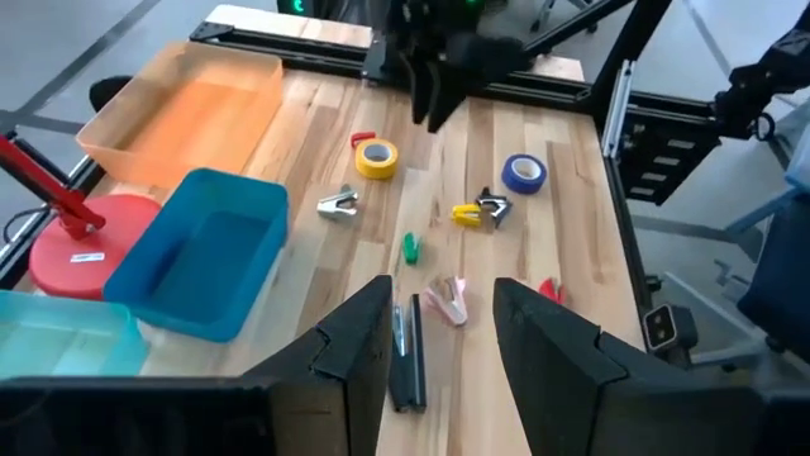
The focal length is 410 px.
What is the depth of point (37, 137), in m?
1.654
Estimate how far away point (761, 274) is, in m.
0.999
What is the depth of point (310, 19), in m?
0.845
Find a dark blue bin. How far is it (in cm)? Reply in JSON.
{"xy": [190, 276], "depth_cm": 48.2}
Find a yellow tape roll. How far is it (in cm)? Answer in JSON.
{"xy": [375, 156], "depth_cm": 62.0}
